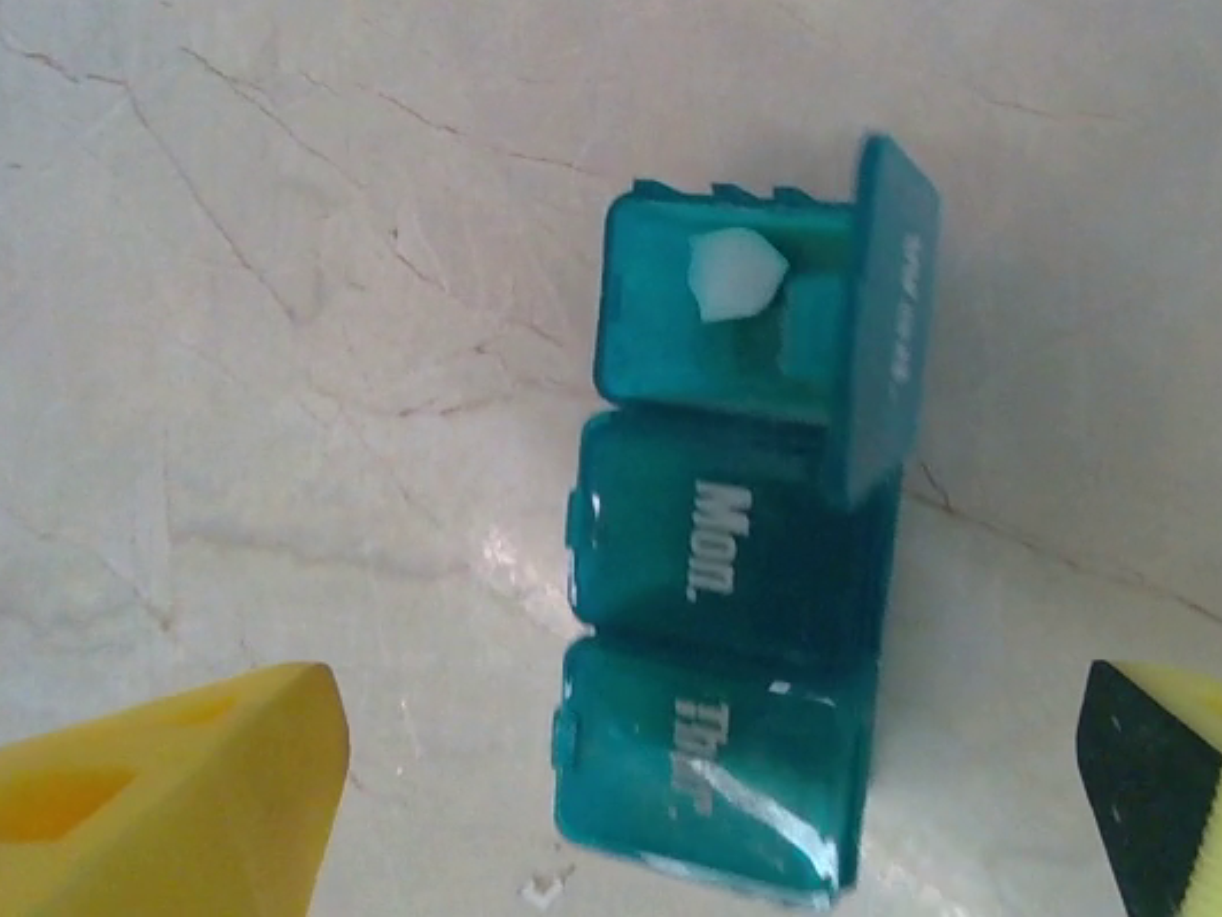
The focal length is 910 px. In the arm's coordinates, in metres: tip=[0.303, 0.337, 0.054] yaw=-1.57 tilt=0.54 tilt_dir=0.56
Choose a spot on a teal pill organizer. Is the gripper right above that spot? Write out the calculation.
Teal pill organizer: at (713, 768)
Where the gripper would land: (754, 659)
Offset right in the image ≈ -0.005 m
Offset up in the image ≈ -0.014 m
Image right, in the arm's axes = (cos(yaw), sin(yaw)) = (cos(-1.57), sin(-1.57)) = (0.001, -1.000)
Image up, in the arm's axes = (-sin(yaw), cos(yaw)) = (1.000, 0.001)
Move = offset right · image right + offset up · image up = -0.005 · (0.001, -1.000) + (-0.014) · (1.000, 0.001) = (-0.014, 0.005) m
Goal = tip + move = (0.303, 0.337) + (-0.014, 0.005) = (0.289, 0.342) m
Distance to move = √((-0.014)² + 0.005²) = 0.015 m
Lined up (within 0.02 m)? 0.015 < 0.02, so yes
